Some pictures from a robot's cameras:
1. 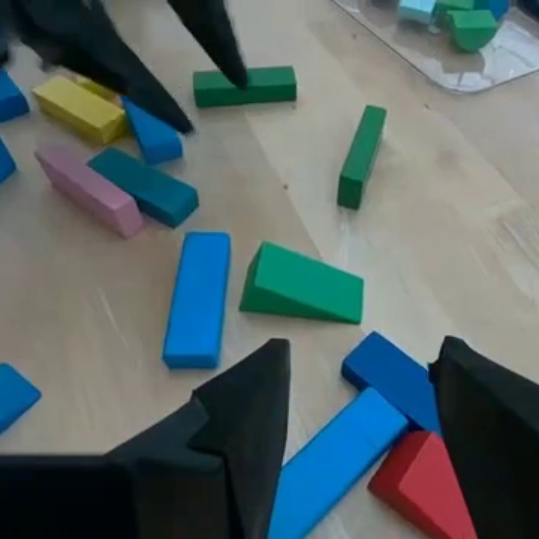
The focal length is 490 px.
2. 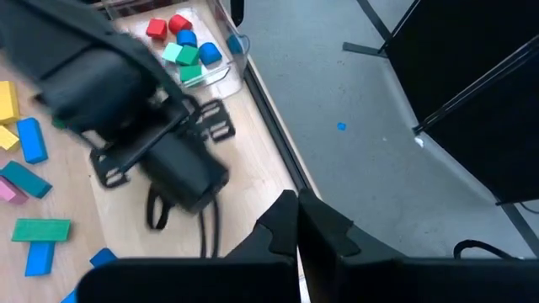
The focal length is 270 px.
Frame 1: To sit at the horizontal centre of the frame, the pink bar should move right.
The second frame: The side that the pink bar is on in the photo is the left.
